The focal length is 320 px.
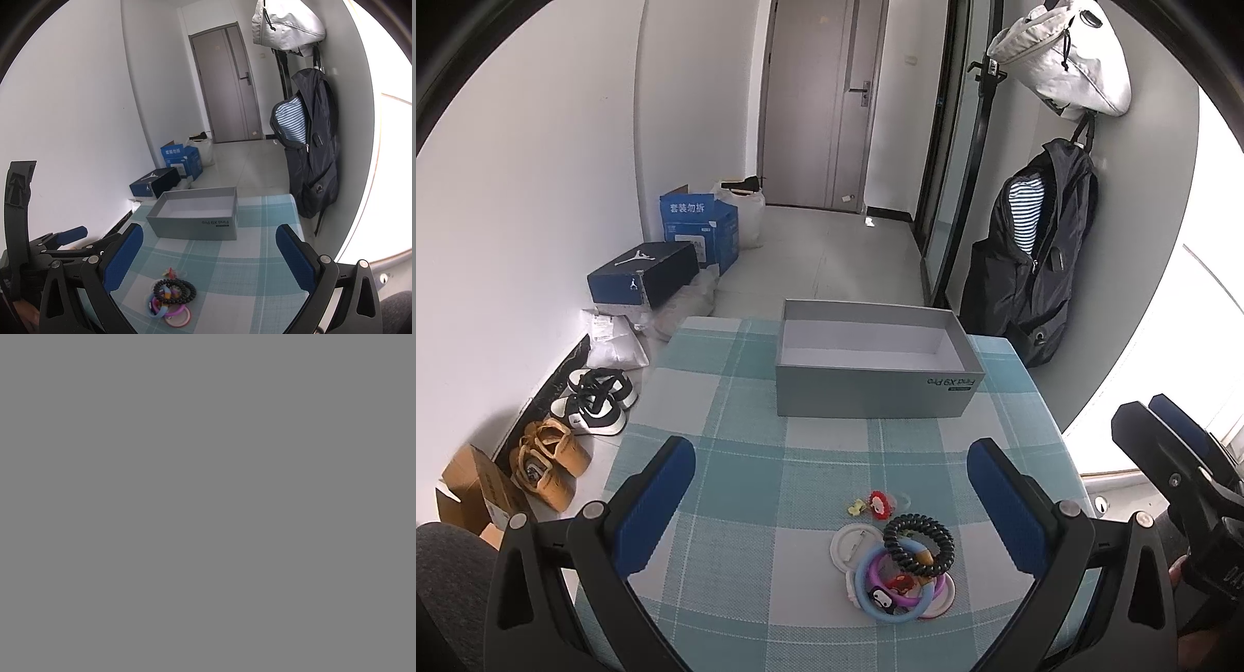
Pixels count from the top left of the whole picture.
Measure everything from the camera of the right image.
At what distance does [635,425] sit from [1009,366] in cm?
42.6

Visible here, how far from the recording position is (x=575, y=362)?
771mm

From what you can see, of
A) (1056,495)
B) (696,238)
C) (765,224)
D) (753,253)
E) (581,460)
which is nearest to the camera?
(1056,495)

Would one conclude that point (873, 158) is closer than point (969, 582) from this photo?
No

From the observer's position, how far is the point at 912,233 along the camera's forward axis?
2.069 metres

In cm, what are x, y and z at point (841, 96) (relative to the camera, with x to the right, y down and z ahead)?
(9.0, -183.2, 173.4)

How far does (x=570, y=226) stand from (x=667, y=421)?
2.915 feet

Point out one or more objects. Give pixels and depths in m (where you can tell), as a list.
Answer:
- blue ring (894, 589)
- flat white badge (845, 543): 0.197 m
- black coiled band (919, 543)
- open grey box (871, 382): 0.254 m
- checked tablecloth (737, 466): 0.237 m

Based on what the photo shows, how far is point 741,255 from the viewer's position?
152.7cm

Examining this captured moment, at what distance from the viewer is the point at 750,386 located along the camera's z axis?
0.992 feet

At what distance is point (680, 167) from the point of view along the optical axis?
123.5 cm

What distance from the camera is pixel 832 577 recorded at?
17.8cm

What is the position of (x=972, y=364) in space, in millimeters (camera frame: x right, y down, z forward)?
(133, 11, 276)

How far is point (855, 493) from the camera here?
231 millimetres

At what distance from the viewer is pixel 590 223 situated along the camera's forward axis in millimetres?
763

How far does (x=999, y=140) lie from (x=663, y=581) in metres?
1.185

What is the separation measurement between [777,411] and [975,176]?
3.050ft

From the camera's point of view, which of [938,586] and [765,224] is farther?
[765,224]
